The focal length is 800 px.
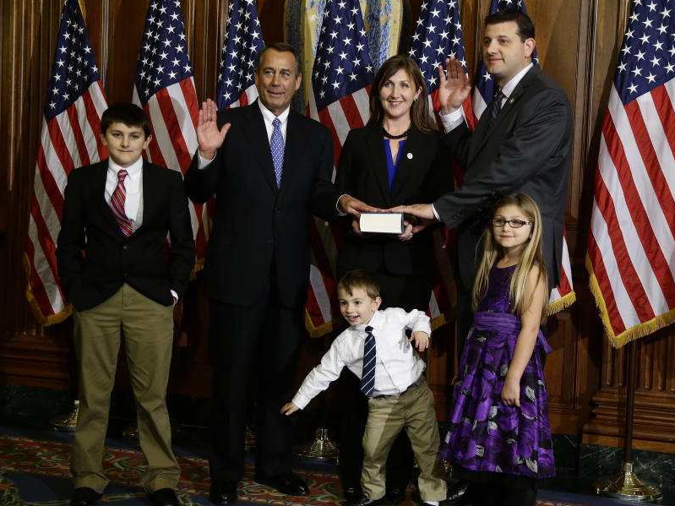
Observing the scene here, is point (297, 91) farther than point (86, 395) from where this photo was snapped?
Yes

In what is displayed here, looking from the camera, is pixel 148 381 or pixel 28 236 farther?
pixel 28 236

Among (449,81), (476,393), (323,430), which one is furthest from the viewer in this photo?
(323,430)

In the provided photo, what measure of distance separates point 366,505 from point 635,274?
72.2 inches

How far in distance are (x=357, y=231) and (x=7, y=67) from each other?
124 inches

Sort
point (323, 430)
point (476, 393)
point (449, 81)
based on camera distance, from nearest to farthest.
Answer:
1. point (476, 393)
2. point (449, 81)
3. point (323, 430)

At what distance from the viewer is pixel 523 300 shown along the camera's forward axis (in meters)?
3.20

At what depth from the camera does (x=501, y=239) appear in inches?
128

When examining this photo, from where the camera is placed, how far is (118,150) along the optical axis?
3581mm

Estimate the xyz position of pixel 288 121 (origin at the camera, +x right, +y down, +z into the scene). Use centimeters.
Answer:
(-23, -63, 384)

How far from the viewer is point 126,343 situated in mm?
3645

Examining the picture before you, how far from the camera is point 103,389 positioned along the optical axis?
3600 millimetres

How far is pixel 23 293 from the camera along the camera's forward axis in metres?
5.44

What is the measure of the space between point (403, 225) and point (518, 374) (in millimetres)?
815

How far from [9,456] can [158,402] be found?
48.7 inches

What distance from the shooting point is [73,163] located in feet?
16.6

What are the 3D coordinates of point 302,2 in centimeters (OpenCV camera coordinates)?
(-21, -148, 476)

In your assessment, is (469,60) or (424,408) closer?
(424,408)

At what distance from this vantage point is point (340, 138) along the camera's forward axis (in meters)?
4.56

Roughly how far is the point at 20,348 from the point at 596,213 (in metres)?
3.79

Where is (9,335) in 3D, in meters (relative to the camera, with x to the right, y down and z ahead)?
(-2.22, 0.56, 5.50)

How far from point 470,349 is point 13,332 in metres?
3.50

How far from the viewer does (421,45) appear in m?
4.49
